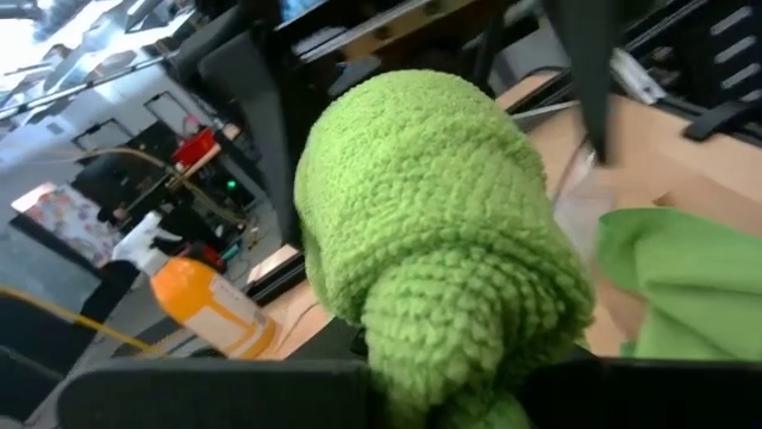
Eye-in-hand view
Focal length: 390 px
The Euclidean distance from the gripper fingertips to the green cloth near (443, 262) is 0.046 meters.
